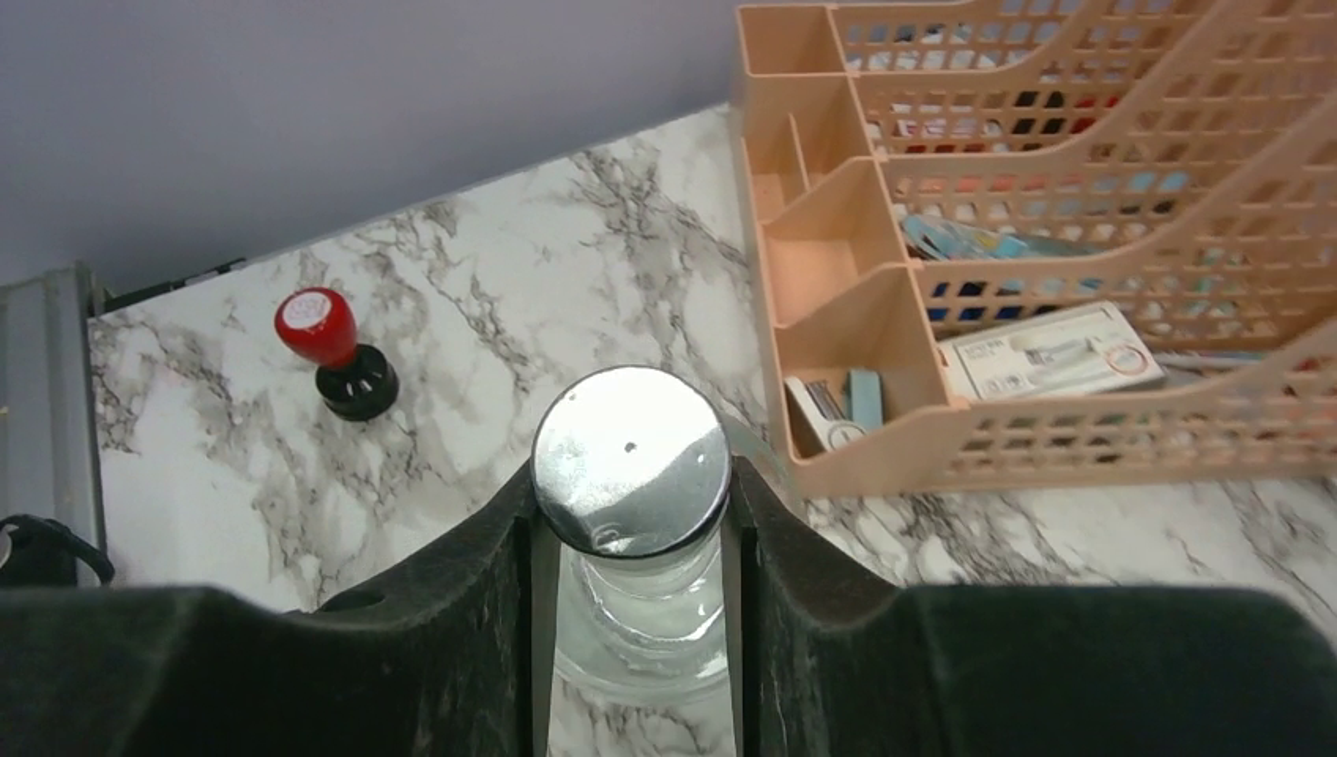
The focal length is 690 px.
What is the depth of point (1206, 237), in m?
0.325
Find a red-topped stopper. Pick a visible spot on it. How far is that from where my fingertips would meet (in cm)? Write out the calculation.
Where the fingertips would meet: pixel (648, 470), depth ≈ 14.9 cm
Red-topped stopper: pixel (312, 319), depth ≈ 33.0 cm
Ahead = object depth - fingertip depth = 33.0 - 14.9 = 18.1 cm
Right of the fingertips ≈ -16.9 cm
Down from the fingertips ≈ -5.0 cm
Total distance = √(ahead² + right² + down²) = √(18.1² + (-16.9)² + (-5.0)²) = 25.3 cm
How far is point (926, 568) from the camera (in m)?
0.340
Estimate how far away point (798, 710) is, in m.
0.060
